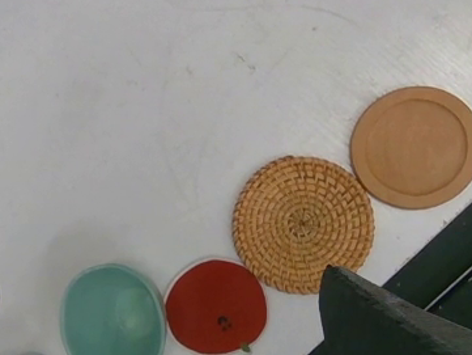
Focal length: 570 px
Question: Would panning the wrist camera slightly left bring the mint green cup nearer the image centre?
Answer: Yes.

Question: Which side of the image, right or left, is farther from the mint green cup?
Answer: Right.

